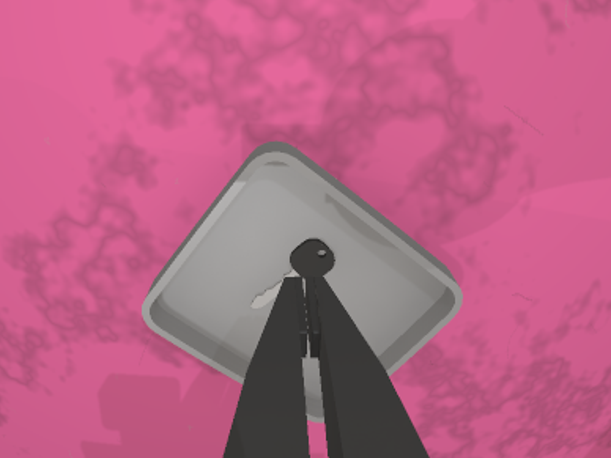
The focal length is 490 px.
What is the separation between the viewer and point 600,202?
0.718 ft

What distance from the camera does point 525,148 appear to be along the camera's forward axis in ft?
0.675

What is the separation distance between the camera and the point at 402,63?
18.9 cm

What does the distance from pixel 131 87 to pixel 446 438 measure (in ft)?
0.880

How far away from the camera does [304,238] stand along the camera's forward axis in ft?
0.707

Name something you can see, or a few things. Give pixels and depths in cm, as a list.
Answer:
- tray (262, 260): 21.9 cm
- key (301, 265): 21.7 cm

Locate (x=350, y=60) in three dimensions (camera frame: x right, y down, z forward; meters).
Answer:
(0.019, -0.068, 0.187)

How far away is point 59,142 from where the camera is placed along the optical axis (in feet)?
0.638

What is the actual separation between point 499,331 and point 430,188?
96 millimetres

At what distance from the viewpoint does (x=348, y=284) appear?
0.226 meters

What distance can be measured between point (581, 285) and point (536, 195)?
0.068m

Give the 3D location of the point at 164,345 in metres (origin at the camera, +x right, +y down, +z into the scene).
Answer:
(-0.073, 0.061, 0.241)

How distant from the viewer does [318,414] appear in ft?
0.805

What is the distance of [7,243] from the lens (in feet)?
0.700
